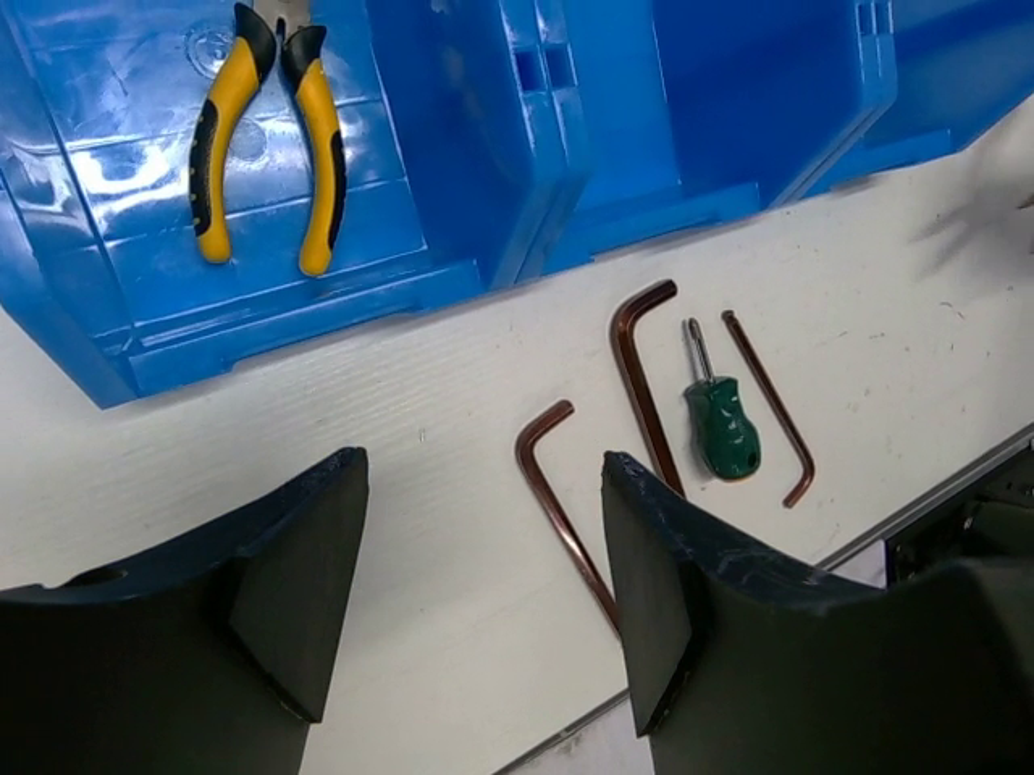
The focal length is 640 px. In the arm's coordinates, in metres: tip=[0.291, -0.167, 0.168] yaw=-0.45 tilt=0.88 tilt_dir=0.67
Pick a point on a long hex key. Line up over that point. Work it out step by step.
Long hex key: pixel (561, 410)
Spot straight below the gripper: (336, 396)
Offset right in the picture: about 0.114 m
Offset up in the picture: about -0.013 m
Picture right, in the arm's axes = (cos(yaw), sin(yaw)) = (cos(-0.45), sin(-0.45)) = (0.900, -0.435)
Picture up, in the arm's axes = (-sin(yaw), cos(yaw)) = (0.435, 0.900)
Move = offset right * picture right + offset up * picture up = 0.114 * (0.900, -0.435) + (-0.013) * (0.435, 0.900) = (0.097, -0.061) m
Target = tip + move = (0.291, -0.167) + (0.097, -0.061) = (0.388, -0.228) m
Length of the move = sqrt(0.097^2 + (-0.061)^2) = 0.115 m
Lined up before moving (within 0.02 m)? 0.115 >= 0.02, so no
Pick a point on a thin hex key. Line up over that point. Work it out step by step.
Thin hex key: pixel (731, 318)
Spot straight below the gripper: (336, 396)
Offset right in the picture: about 0.232 m
Offset up in the picture: about 0.035 m
Picture right, in the arm's axes = (cos(yaw), sin(yaw)) = (cos(-0.45), sin(-0.45)) = (0.900, -0.435)
Picture up, in the arm's axes = (-sin(yaw), cos(yaw)) = (0.435, 0.900)
Move = offset right * picture right + offset up * picture up = 0.232 * (0.900, -0.435) + 0.035 * (0.435, 0.900) = (0.224, -0.069) m
Target = tip + move = (0.291, -0.167) + (0.224, -0.069) = (0.515, -0.236) m
Length of the move = sqrt(0.224^2 + (-0.069)^2) = 0.234 m
Lined up before moving (within 0.02 m)? 0.234 >= 0.02, so no
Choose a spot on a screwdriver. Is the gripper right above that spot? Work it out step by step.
Screwdriver: pixel (722, 431)
Spot straight below the gripper: (336, 396)
Offset right in the picture: about 0.209 m
Offset up in the picture: about -0.029 m
Picture right, in the arm's axes = (cos(yaw), sin(yaw)) = (cos(-0.45), sin(-0.45)) = (0.900, -0.435)
Picture up, in the arm's axes = (-sin(yaw), cos(yaw)) = (0.435, 0.900)
Move = offset right * picture right + offset up * picture up = 0.209 * (0.900, -0.435) + (-0.029) * (0.435, 0.900) = (0.175, -0.117) m
Target = tip + move = (0.291, -0.167) + (0.175, -0.117) = (0.466, -0.284) m
Length of the move = sqrt(0.175^2 + (-0.117)^2) = 0.211 m
Lined up (within 0.02 m)? 0.211 >= 0.02, so no
